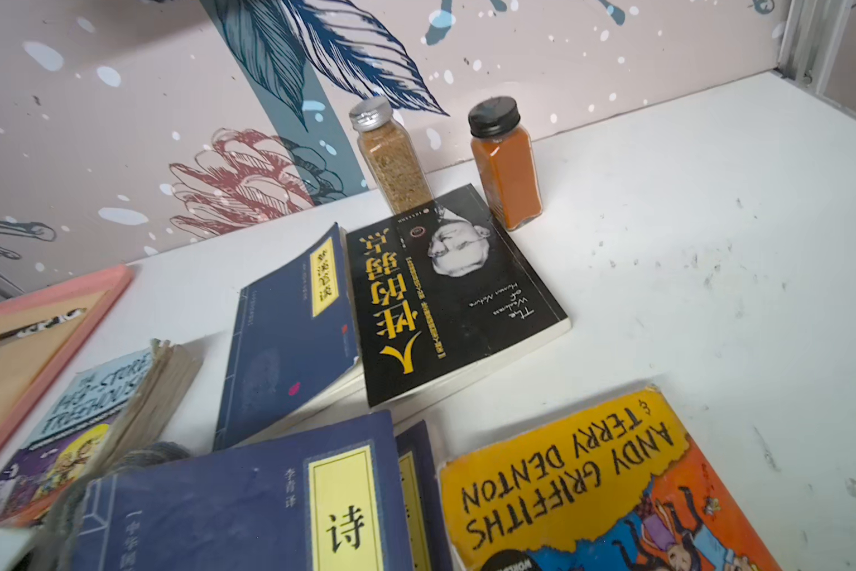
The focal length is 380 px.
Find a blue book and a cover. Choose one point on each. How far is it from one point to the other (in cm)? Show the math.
Blue book: pixel (280, 517), depth ≈ 18.4 cm
Cover: pixel (596, 509), depth ≈ 18.2 cm
Difference in the image plane ≈ 15.4 cm
Depth difference = 18.4 - 18.2 = 0.2 cm
Straight-line distance = √(difference in the image plane² + depth difference²) = √(15.4² + 0.2²) = 15.4 cm
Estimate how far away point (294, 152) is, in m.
0.530
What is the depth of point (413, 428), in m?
0.251
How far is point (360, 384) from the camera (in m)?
0.281
